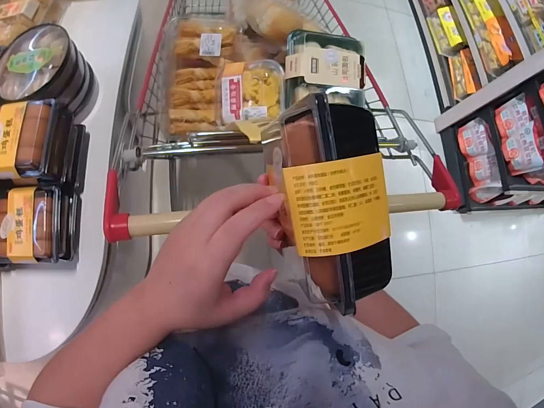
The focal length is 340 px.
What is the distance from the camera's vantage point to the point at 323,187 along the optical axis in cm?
21.3

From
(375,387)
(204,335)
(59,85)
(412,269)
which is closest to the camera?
(375,387)

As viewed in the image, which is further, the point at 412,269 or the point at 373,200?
the point at 412,269

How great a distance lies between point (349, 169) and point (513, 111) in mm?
1454

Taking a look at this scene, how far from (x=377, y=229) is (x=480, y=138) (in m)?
1.57

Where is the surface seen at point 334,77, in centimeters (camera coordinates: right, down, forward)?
(11.3, -23.7, 58.3)

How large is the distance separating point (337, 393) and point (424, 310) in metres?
1.50

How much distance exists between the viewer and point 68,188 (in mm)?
575

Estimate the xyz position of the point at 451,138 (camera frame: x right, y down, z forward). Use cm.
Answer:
(93.0, -35.5, 154.7)

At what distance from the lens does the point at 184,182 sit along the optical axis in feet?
4.50

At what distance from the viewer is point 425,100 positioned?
1.69 m

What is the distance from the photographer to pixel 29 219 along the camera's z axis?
1.548ft

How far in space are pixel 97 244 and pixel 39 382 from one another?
16.65 inches

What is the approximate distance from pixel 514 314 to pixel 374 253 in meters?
1.96

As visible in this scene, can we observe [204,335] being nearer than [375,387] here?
No

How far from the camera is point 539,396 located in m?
1.38

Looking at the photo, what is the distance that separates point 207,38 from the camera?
57.9cm

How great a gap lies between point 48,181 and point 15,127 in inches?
4.67

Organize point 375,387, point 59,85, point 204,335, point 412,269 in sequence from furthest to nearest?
point 412,269 → point 59,85 → point 204,335 → point 375,387

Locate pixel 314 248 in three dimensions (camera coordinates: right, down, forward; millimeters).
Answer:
(29, 30, 224)

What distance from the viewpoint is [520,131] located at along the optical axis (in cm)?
113.4

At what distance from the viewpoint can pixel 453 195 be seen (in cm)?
46.7
